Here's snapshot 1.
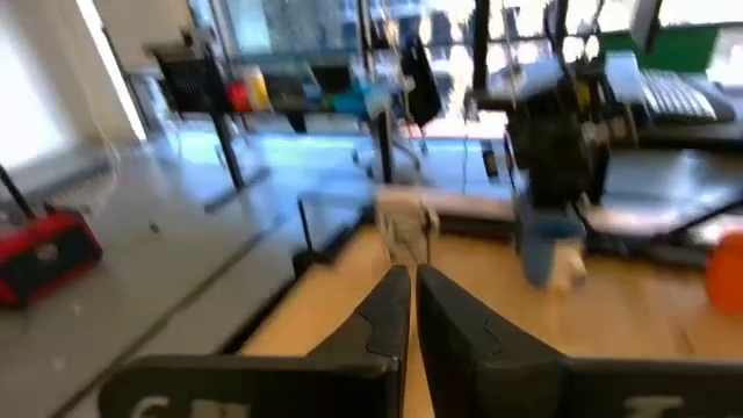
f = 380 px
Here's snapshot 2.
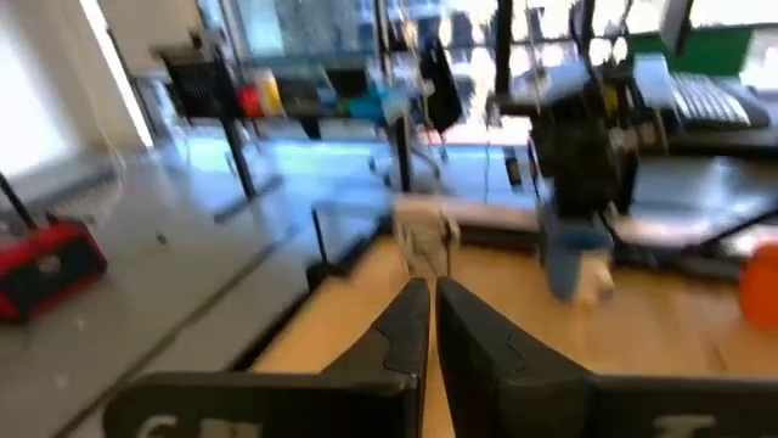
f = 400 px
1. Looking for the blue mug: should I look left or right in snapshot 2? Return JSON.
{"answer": "right"}
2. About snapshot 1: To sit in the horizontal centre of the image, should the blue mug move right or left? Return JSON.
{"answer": "left"}
